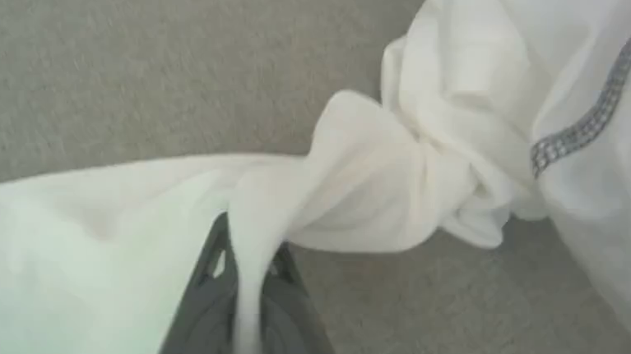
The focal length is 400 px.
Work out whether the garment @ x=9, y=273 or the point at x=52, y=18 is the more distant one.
The point at x=52, y=18.
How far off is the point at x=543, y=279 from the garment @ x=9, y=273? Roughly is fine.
8 inches.
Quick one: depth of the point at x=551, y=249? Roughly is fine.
7 inches.
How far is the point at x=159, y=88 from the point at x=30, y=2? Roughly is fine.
3 inches.
